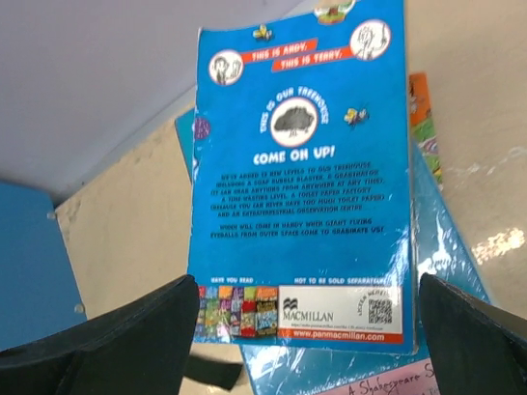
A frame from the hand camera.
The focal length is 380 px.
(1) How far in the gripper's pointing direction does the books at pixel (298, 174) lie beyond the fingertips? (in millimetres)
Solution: 84
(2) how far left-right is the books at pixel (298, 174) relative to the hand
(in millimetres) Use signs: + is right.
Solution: -6
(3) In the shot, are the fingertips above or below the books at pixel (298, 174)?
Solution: below
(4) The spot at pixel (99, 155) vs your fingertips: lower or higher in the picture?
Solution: higher
